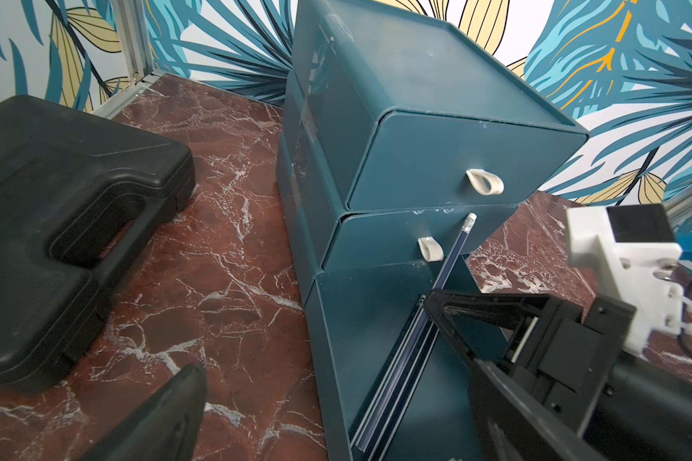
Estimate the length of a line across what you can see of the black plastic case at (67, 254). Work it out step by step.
Physical size ~ 24.8 cm
Opposite edges: (67, 108), (67, 373)
Size in the image = 373 - 108 = 265 px
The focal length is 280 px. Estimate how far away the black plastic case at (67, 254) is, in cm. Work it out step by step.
Depth = focal length * physical size / size in the image = 280 * 24.8 / 265 = 26.2 cm
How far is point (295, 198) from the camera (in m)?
0.299
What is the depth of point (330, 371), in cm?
21.8
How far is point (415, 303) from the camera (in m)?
0.340
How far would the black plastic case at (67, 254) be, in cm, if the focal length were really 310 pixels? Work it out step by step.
Depth = focal length * physical size / size in the image = 310 * 24.8 / 265 = 29.0 cm
